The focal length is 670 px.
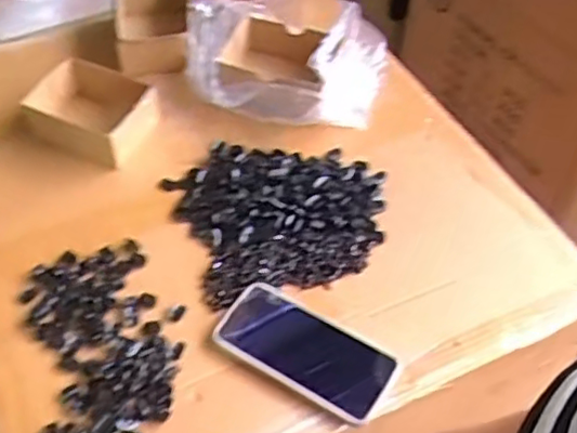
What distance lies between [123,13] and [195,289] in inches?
17.42

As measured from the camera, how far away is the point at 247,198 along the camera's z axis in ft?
2.413

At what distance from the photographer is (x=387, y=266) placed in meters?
0.705

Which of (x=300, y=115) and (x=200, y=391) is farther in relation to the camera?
(x=300, y=115)

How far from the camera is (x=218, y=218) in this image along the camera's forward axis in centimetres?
72.6

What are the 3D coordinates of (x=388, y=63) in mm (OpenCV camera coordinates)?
(125, -193, 872)

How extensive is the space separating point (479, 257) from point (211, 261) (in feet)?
0.924

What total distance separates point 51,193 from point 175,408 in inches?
12.03

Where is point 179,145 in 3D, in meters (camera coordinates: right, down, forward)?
(-0.131, -0.085, 0.804)

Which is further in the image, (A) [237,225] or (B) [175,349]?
(A) [237,225]

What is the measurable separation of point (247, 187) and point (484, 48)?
4.011 ft

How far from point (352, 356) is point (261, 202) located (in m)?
0.205

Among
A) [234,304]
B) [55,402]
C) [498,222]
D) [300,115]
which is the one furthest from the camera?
[300,115]

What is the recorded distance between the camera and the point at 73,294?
663 mm

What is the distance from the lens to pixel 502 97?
168.9 centimetres

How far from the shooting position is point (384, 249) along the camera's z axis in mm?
720

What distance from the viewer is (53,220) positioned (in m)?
0.722

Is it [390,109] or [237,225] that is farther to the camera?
[390,109]

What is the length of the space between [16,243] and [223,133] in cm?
27.1

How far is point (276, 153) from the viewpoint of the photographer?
0.811 m

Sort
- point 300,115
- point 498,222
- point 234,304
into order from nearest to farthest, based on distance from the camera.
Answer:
point 234,304 → point 498,222 → point 300,115

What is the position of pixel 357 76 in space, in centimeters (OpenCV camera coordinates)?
(8.4, -17.1, 83.8)

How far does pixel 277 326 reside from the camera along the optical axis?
0.634 m
